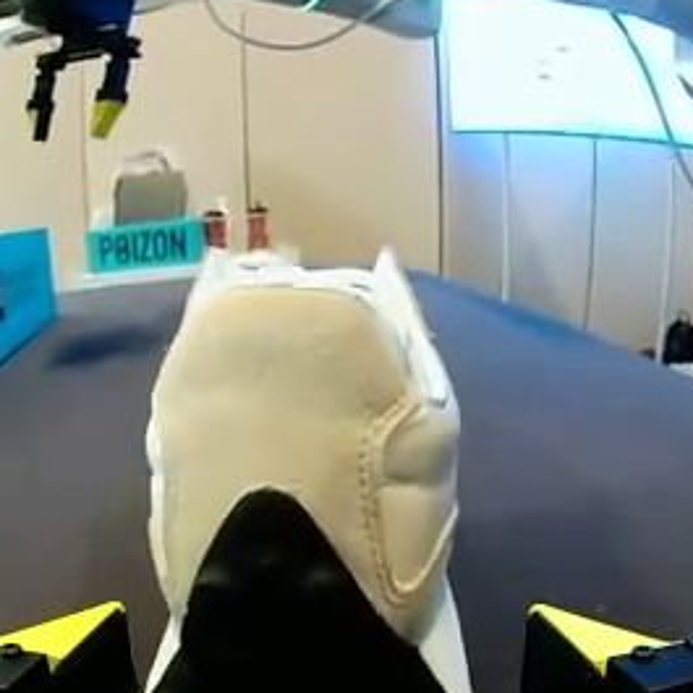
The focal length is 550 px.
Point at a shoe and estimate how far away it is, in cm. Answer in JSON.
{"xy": [302, 390], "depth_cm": 10.1}
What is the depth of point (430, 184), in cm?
217.6
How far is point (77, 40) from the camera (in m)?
0.413
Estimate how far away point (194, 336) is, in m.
0.104
